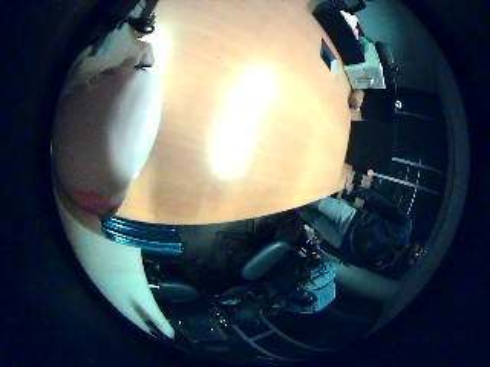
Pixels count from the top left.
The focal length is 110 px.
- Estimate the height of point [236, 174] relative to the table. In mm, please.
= 0
